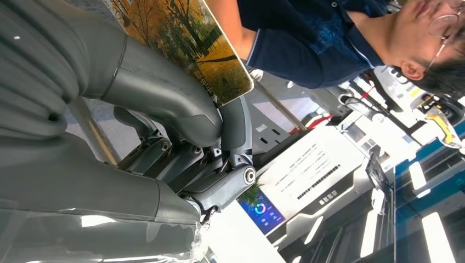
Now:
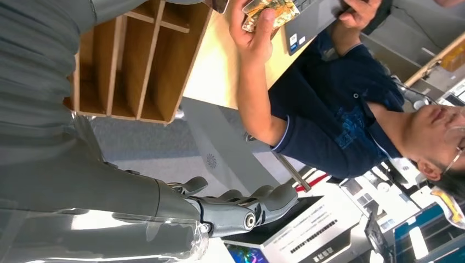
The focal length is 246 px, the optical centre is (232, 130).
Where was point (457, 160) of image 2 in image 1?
[441, 53]
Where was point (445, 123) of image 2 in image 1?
[429, 14]
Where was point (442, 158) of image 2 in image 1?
[426, 54]
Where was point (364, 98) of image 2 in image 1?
[343, 7]
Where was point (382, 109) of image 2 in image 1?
[363, 18]
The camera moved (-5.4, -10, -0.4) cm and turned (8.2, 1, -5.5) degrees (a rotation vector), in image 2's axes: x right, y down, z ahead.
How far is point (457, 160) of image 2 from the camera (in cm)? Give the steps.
Match in image 1: (441, 53)
Lens distortion: small
Corrected for the turn = (441, 53) rotated by (-8.2, -1, 5.5) degrees = (433, 110)
Parallax in y = 110 - 160 = -50 px
Pixels from centre = 110 - 130 = -20 px
Depth = (focal length * move down - pixels from centre * move ahead) / parallax = (246 * (-10) - (-20) * (-0.4)) / (-50) = (-2460 - 8) / (-50) = -2468 / (-50) = 49.4 cm
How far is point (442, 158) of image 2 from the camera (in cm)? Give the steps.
Match in image 1: (426, 54)
Lens distortion: small
Corrected for the turn = (426, 54) rotated by (-8.2, -1, 5.5) degrees = (418, 110)
Parallax in y = 110 - 158 = -48 px
Pixels from centre = 110 - 130 = -20 px
Depth = (focal length * move down - pixels from centre * move ahead) / parallax = (246 * (-10) - (-20) * (-0.4)) / (-48) = (-2460 - 8) / (-48) = -2468 / (-48) = 51.4 cm
